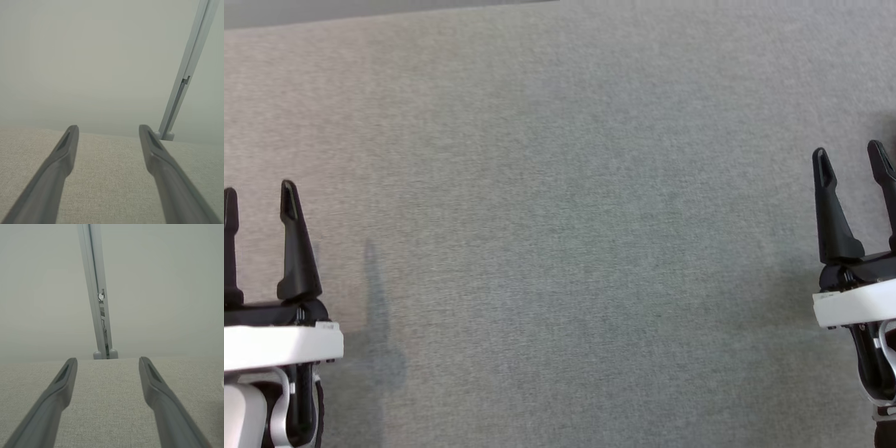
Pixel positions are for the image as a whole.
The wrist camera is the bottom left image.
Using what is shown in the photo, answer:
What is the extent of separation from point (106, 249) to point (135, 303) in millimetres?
211

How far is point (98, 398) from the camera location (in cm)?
25.7

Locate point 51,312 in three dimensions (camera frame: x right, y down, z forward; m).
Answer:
(-0.251, -0.096, 0.639)

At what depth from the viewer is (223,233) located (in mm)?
500

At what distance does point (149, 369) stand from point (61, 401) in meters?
0.053

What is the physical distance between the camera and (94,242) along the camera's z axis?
547 millimetres

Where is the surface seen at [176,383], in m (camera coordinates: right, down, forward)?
(0.118, 0.087, 0.280)

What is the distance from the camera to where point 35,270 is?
1.914 ft

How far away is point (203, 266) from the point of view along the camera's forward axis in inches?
21.30

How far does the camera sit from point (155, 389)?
79 millimetres

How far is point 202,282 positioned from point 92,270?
15.45 inches

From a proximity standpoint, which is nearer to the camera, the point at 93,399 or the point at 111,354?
the point at 93,399

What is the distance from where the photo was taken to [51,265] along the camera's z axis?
57.4 centimetres

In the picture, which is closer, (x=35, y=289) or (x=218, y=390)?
(x=218, y=390)

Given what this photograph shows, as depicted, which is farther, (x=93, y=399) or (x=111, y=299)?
(x=111, y=299)

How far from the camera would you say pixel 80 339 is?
2.218ft

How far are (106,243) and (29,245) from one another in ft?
0.909

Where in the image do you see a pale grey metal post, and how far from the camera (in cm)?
(96, 301), 61.7 cm
